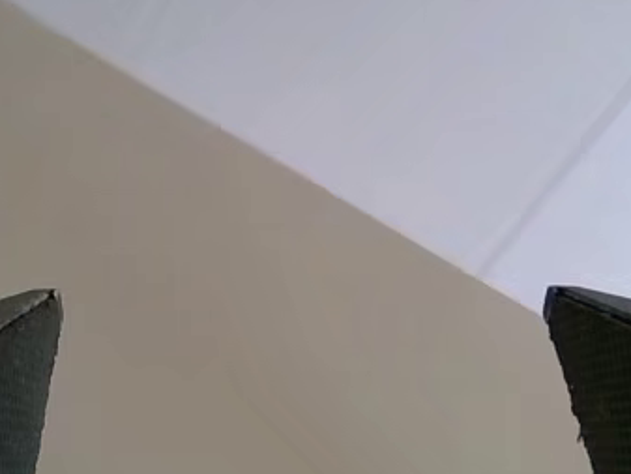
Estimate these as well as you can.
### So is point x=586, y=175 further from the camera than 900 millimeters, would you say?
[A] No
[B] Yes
[A] No

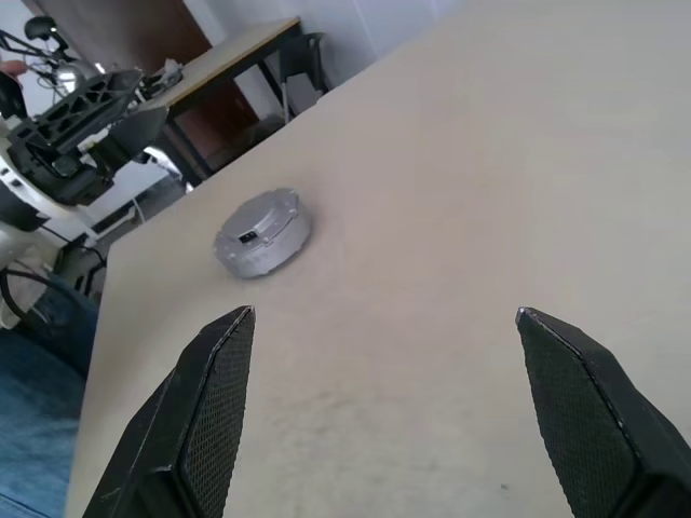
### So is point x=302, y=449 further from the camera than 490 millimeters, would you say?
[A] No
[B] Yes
[A] No

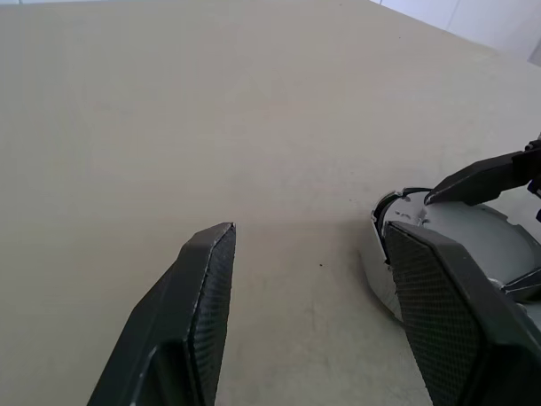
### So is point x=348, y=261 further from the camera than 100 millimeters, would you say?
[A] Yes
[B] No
[A] Yes

